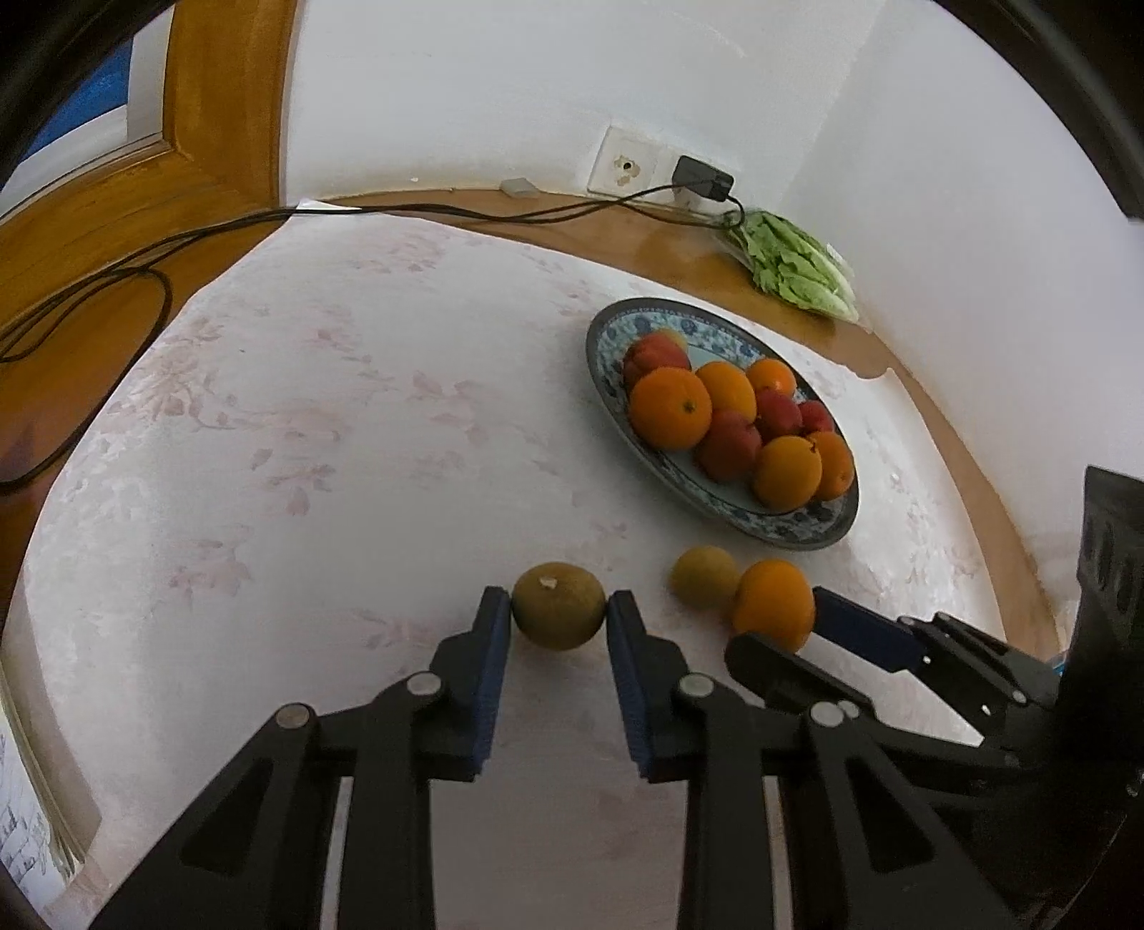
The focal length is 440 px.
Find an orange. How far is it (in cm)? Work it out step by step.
Location: (669, 401)
Edge pixels: (669, 367), (669, 450)
Size in pixels = 450 − 367 = 83 px
Real size ≈ 3.4 cm
Depth = focal length × real size ÷ size in pixels = 440 × 3.4 ÷ 83 = 18.0 cm
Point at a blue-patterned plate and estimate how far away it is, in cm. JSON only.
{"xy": [820, 524], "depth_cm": 18.9}
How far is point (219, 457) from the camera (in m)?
0.131
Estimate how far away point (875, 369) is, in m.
0.423
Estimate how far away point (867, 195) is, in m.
0.443
